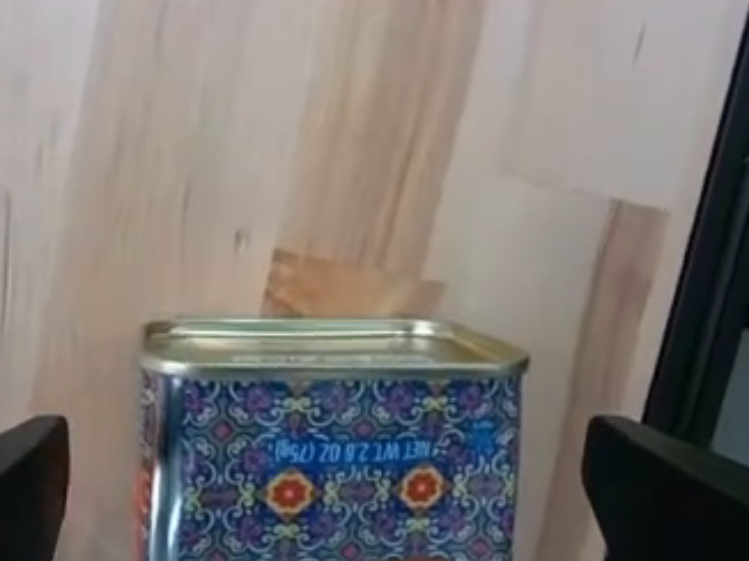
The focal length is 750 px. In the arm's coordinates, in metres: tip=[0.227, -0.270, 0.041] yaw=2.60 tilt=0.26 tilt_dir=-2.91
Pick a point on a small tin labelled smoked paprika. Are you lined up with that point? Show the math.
Small tin labelled smoked paprika: at (329, 520)
Where the gripper would land: (320, 427)
Gap right in the image ≈ 0.002 m
Gap up in the image ≈ -0.016 m
Image right, in the arm's axes = (cos(yaw), sin(yaw)) = (cos(2.60), sin(2.60)) = (-0.857, 0.516)
Image up, in the arm's axes = (-sin(yaw), cos(yaw)) = (-0.516, -0.857)
Move = gap right × image right + gap up × image up = 0.002 × (-0.857, 0.516) + (-0.016) × (-0.516, -0.857) = (0.007, 0.015) m
Target = tip + move = (0.227, -0.270) + (0.007, 0.015) = (0.234, -0.255) m
Length of the move = √(0.007² + 0.015²) = 0.017 m
Lined up (within 0.02 m)? 0.017 < 0.02, so yes
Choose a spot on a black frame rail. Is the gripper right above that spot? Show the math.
Black frame rail: at (731, 286)
Where the gripper would land: (320, 427)
Gap right in the image ≈ 0.114 m
Gap up in the image ≈ 0.014 m
Image right, in the arm's axes = (cos(yaw), sin(yaw)) = (cos(2.60), sin(2.60)) = (-0.857, 0.516)
Image up, in the arm's axes = (-sin(yaw), cos(yaw)) = (-0.516, -0.857)
Move = gap right × image right + gap up × image up = 0.114 × (-0.857, 0.516) + 0.014 × (-0.516, -0.857) = (-0.105, 0.047) m
Target = tip + move = (0.227, -0.270) + (-0.105, 0.047) = (0.122, -0.223) m
Length of the move = √((-0.105)² + 0.047²) = 0.115 m
Lined up (within 0.02 m)? 0.115 ≥ 0.02, so no
